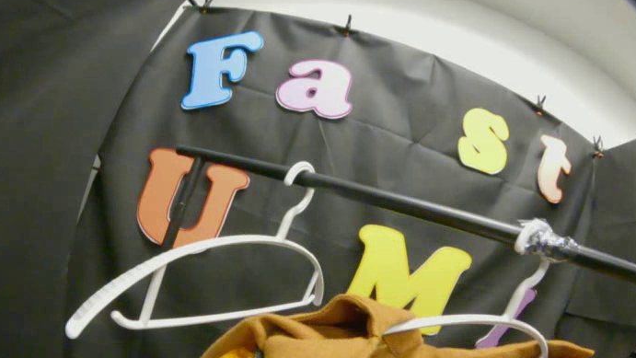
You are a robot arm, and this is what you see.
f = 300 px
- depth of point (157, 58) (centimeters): 76.4
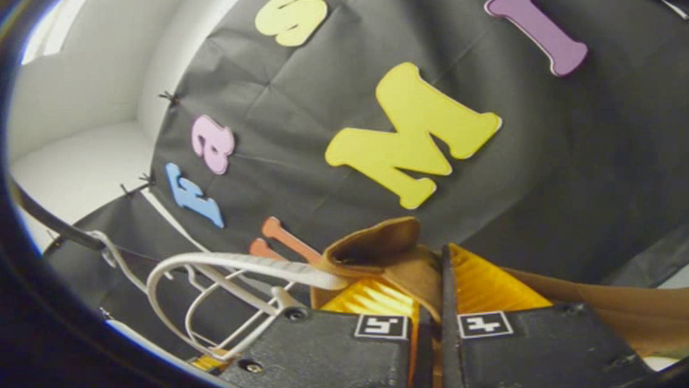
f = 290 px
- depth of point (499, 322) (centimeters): 7.1
